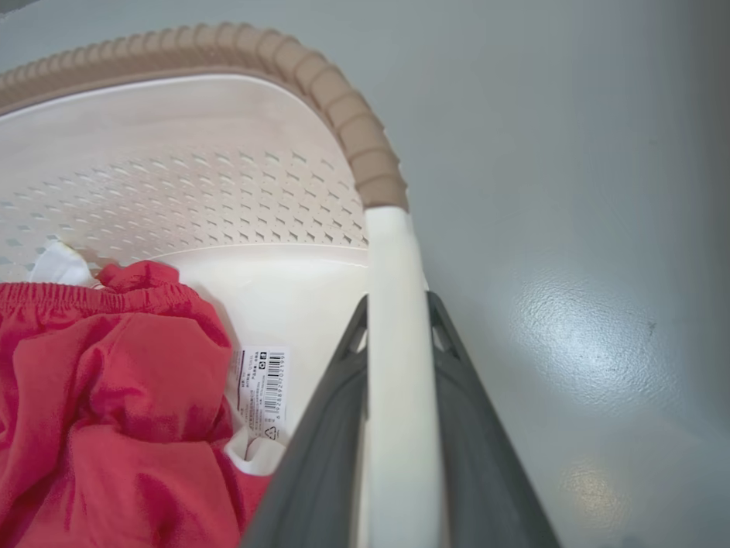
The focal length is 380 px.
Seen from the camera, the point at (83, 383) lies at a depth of 17.2 centimetres.
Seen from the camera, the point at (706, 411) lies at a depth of 26.2 centimetres.
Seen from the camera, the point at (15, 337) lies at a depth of 18.0 centimetres.
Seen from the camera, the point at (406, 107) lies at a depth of 37.4 centimetres.
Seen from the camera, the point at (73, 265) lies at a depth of 22.5 centimetres.
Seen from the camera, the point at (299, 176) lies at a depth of 17.0 centimetres.
